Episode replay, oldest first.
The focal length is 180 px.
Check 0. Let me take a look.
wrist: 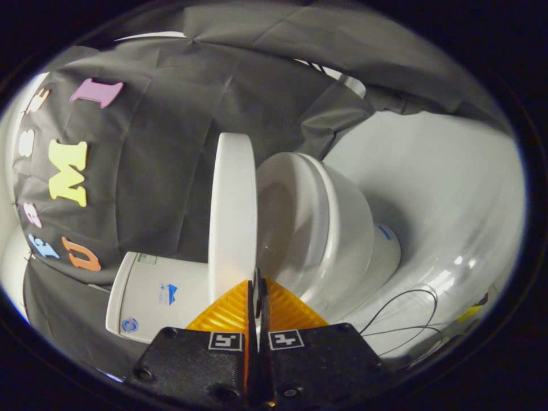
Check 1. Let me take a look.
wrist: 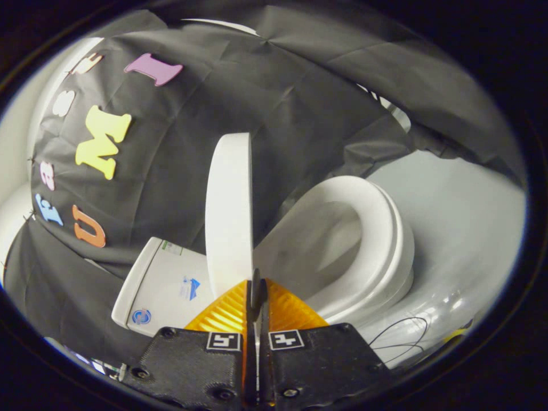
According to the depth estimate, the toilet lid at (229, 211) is fourteen centimetres from the camera.
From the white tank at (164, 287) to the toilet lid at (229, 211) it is forty-three centimetres.
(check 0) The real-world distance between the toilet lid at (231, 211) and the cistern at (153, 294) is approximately forty-seven centimetres.
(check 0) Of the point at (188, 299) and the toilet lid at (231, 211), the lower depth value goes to the toilet lid at (231, 211).
